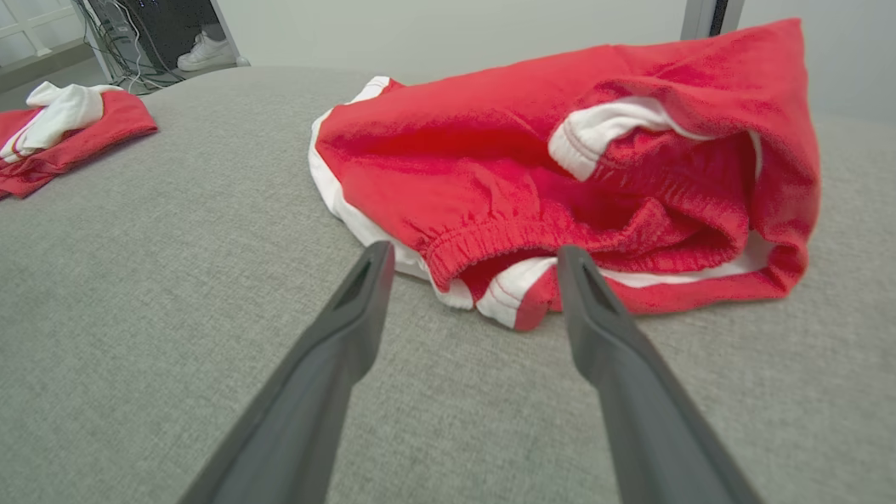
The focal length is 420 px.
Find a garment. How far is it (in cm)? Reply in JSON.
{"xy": [534, 161], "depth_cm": 20.2}
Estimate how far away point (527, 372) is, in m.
0.15
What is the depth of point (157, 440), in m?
0.15
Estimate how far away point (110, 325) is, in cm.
19.2
